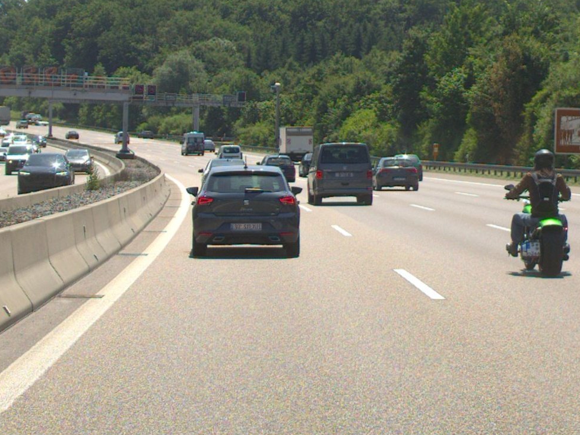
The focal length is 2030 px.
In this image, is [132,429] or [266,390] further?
[266,390]

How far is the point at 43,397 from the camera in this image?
42.2ft

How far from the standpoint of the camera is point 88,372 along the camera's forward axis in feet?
47.3

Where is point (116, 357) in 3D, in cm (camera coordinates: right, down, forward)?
(-132, 106, 1554)

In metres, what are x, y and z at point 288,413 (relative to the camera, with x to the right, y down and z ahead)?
(-0.01, 1.16, 12.16)

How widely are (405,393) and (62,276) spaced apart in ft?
31.1

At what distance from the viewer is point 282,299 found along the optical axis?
71.4 ft

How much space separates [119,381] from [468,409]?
9.10 ft

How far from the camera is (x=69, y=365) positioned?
48.8ft

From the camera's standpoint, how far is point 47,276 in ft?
68.7

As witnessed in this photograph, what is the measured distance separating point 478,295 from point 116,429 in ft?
37.7

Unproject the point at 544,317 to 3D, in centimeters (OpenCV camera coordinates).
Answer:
(241, 94, 1925)

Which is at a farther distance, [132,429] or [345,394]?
[345,394]

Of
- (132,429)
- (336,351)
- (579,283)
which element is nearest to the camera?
(132,429)

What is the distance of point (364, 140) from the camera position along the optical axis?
62.9 meters

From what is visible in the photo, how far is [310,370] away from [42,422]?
10.8 ft

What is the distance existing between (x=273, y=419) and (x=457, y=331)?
6.11 m

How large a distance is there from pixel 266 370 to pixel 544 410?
284 centimetres

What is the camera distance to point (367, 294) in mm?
22780

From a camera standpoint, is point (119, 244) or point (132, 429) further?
point (119, 244)

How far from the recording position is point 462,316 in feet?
64.0

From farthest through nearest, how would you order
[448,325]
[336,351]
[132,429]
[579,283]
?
1. [579,283]
2. [448,325]
3. [336,351]
4. [132,429]

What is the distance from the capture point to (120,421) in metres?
11.8
